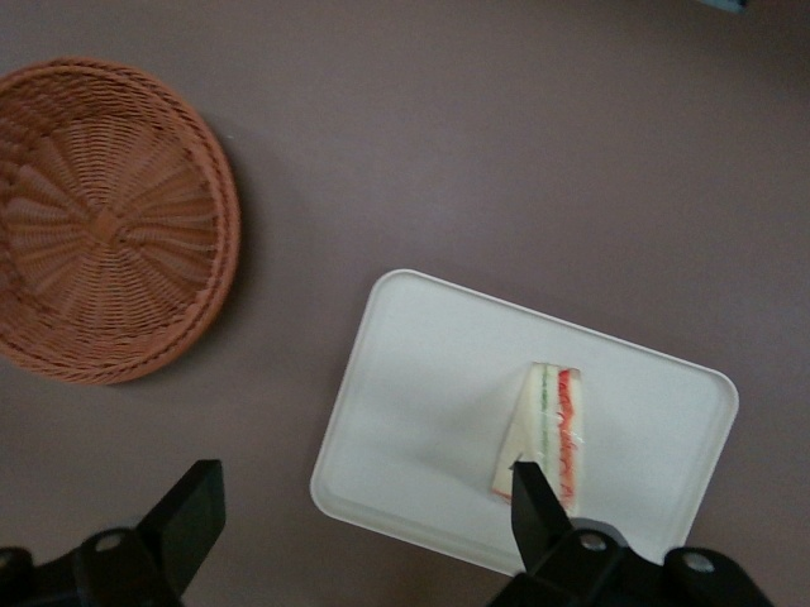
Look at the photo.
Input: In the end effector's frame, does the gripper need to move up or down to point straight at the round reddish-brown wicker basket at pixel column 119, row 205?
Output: Up.
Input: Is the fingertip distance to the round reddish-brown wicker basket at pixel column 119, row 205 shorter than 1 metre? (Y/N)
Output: Y.
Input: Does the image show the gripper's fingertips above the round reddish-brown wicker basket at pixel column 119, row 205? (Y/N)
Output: N.
